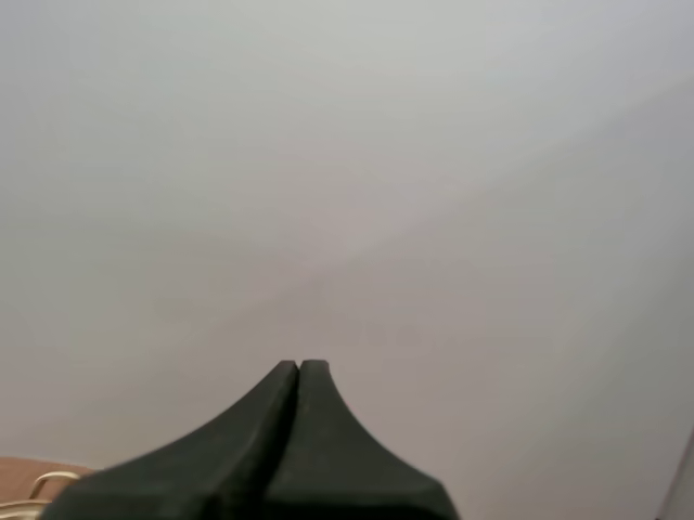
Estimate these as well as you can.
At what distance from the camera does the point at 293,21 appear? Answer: 14.6 in.
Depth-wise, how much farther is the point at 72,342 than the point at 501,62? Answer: 4.1 in.
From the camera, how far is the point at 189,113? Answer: 15.7 in.
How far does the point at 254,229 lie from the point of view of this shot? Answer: 16.8 in.
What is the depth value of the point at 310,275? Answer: 17.3 in.
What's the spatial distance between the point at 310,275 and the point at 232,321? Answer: 4.0 in.
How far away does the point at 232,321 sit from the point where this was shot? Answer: 18.0 in.
